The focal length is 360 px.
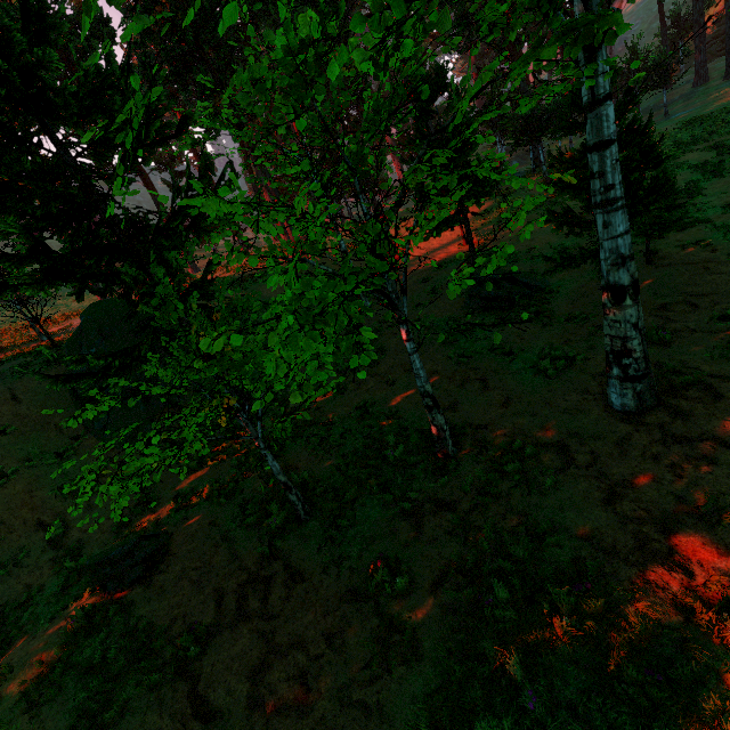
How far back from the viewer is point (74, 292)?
8734 mm

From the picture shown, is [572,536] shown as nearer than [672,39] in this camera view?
Yes

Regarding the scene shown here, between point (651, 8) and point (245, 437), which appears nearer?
point (245, 437)

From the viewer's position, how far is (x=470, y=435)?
8.00m

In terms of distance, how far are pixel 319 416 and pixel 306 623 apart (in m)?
5.91

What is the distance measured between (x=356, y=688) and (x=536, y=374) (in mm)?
7222

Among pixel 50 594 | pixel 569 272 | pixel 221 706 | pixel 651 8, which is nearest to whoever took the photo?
pixel 221 706

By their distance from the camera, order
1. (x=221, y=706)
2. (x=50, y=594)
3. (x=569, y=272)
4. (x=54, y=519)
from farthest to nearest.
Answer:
1. (x=569, y=272)
2. (x=54, y=519)
3. (x=50, y=594)
4. (x=221, y=706)

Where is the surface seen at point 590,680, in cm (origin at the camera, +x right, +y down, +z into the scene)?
(243, 341, 394)

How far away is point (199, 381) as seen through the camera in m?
15.4

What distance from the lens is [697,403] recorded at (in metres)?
6.61

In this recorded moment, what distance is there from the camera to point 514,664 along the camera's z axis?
4.12 m

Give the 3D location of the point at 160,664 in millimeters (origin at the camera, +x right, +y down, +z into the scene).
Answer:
(-3313, 4845, 5906)

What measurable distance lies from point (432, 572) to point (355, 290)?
4587mm

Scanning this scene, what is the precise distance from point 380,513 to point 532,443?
130 inches

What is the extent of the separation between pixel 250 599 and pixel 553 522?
538 cm

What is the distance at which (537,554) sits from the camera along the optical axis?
536cm

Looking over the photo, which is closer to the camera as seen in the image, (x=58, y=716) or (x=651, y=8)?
(x=58, y=716)

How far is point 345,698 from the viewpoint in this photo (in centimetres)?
487

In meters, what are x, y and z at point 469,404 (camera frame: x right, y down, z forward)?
(2.54, 0.96, 8.90)

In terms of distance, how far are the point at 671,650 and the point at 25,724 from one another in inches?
349

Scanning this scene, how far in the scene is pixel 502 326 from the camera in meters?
12.0

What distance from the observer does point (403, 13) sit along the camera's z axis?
4.93 metres
